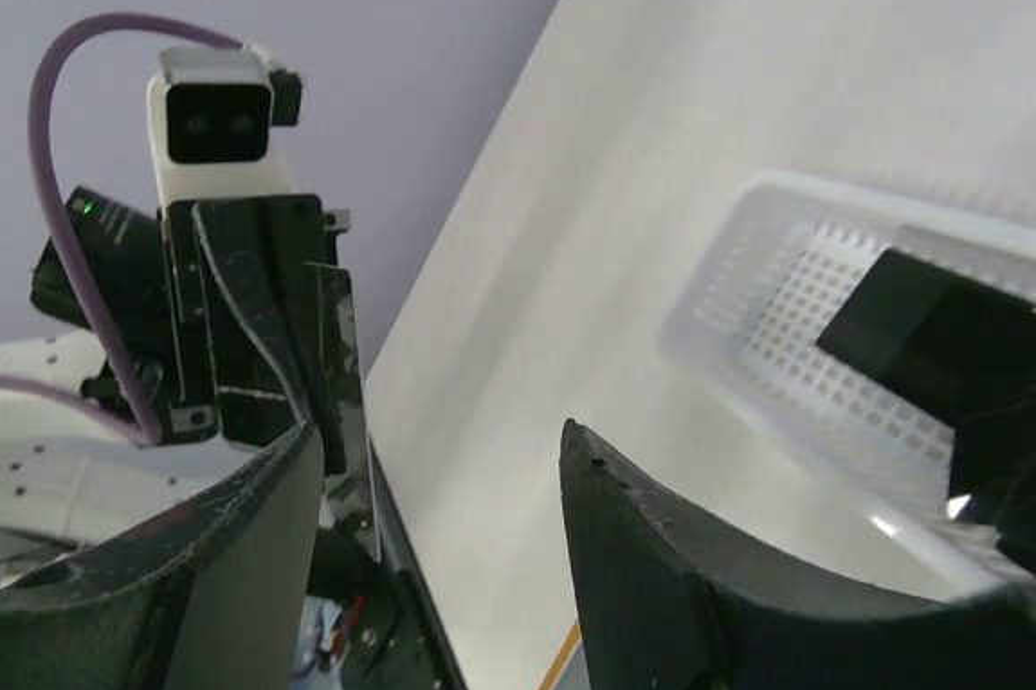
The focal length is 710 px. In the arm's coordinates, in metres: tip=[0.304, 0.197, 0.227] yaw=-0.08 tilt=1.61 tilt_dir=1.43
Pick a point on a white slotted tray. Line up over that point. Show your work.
White slotted tray: pixel (797, 242)
Spot straight below the gripper: (959, 648)
Offset right in the picture ~ 0.018 m, after correcting for the viewing angle (in raw pixels, the point is left of the landing spot)
Offset up in the picture ~ 0.199 m
Picture right, in the arm's axes = (cos(yaw), sin(yaw)) = (cos(-0.08), sin(-0.08)) = (0.997, -0.080)
Picture up, in the arm's axes = (-sin(yaw), cos(yaw)) = (0.080, 0.997)
Move = offset right * picture right + offset up * picture up = 0.018 * (0.997, -0.080) + 0.199 * (0.080, 0.997) = (0.034, 0.197) m
Goal = tip + move = (0.304, 0.197) + (0.034, 0.197) = (0.338, 0.394) m
Distance to move = sqrt(0.034**2 + 0.197**2) = 0.200 m
Lined up before the move (within 0.02 m)? 0.200 >= 0.02, so no
